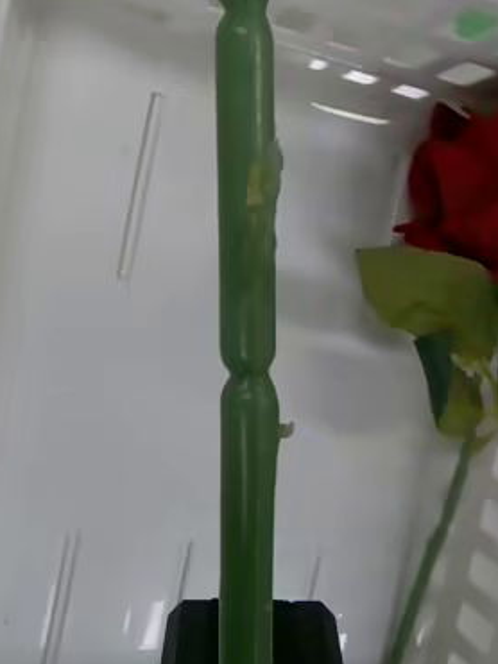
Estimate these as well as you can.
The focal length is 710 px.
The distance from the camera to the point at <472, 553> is 334 millimeters.
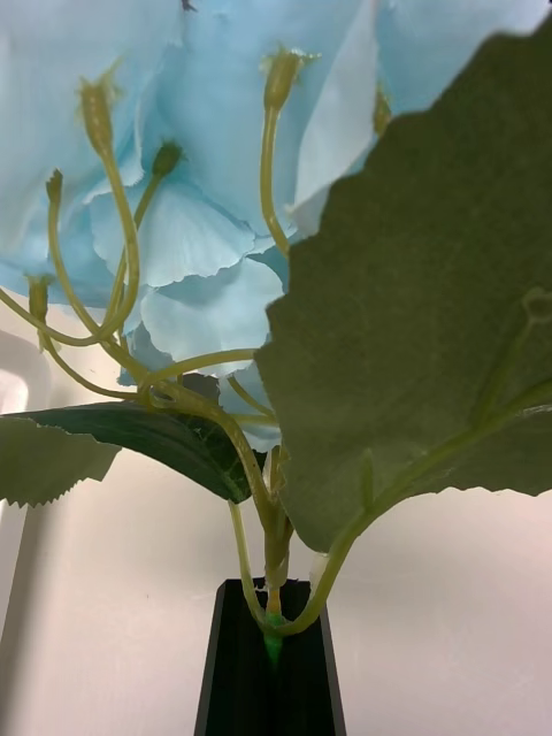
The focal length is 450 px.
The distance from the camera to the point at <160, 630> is 257 millimeters.
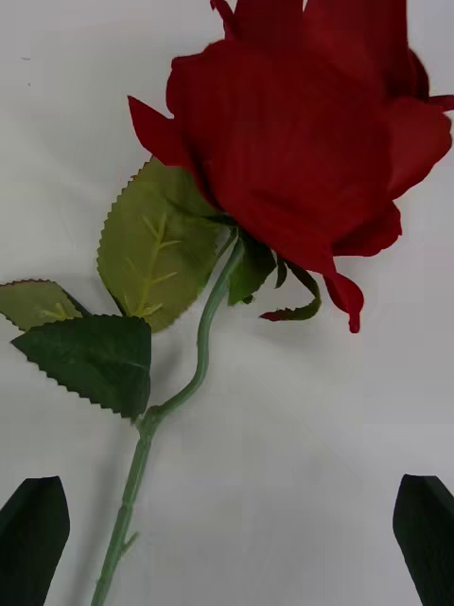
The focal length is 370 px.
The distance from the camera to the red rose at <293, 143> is 86 millimeters.
